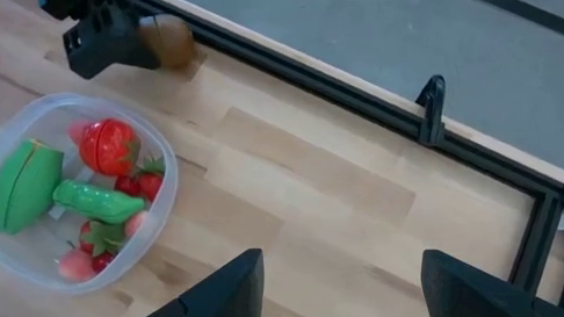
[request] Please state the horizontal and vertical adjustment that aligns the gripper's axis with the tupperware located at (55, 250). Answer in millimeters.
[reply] The alignment correction needed for the tupperware located at (55, 250) in the end effector's frame is 265mm left and 115mm down.
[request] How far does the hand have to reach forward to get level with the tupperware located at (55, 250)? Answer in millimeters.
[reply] For the fingertips to be even with the tupperware located at (55, 250), the arm must advance 226mm.
